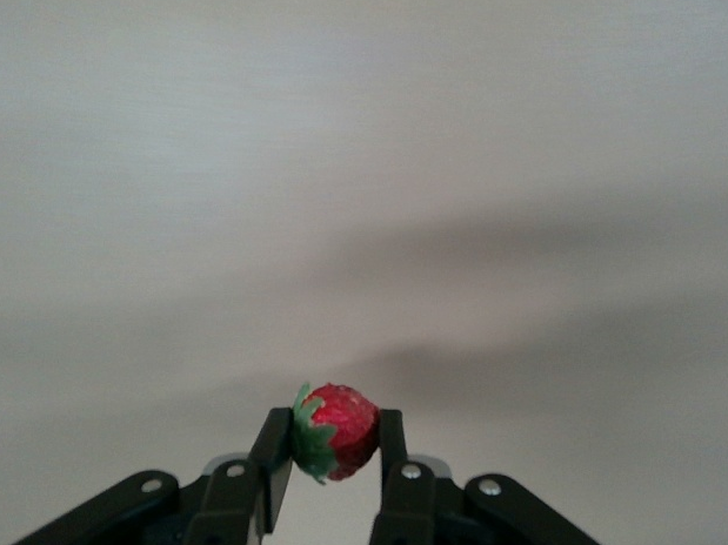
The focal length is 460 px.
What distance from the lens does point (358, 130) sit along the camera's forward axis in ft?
0.664

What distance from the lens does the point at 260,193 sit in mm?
210

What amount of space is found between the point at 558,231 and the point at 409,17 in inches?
4.52

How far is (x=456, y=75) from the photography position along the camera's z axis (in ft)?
0.642

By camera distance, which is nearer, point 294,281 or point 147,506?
point 147,506

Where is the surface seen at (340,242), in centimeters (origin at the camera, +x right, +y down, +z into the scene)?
(-1.1, -1.4, 21.3)

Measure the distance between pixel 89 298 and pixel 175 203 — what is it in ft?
0.220

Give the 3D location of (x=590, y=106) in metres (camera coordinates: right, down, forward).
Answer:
(0.099, -0.072, 0.195)

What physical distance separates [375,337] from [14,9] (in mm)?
218

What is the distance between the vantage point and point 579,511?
236mm

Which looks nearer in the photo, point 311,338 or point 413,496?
point 413,496

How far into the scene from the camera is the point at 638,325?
0.701 ft

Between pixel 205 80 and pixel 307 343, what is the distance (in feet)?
0.426

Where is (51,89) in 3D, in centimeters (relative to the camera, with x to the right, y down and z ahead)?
(-14.2, -8.3, 20.6)

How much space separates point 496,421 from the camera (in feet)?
0.746

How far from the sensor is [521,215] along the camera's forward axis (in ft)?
0.677

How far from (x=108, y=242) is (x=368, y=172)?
130 mm

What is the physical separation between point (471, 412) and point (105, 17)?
24.9cm

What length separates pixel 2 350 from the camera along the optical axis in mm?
234

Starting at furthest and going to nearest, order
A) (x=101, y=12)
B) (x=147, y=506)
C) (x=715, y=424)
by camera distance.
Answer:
1. (x=715, y=424)
2. (x=101, y=12)
3. (x=147, y=506)

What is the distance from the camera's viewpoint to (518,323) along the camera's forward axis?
0.217 m

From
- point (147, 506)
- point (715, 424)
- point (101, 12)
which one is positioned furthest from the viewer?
point (715, 424)

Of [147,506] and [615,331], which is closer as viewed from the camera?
[147,506]
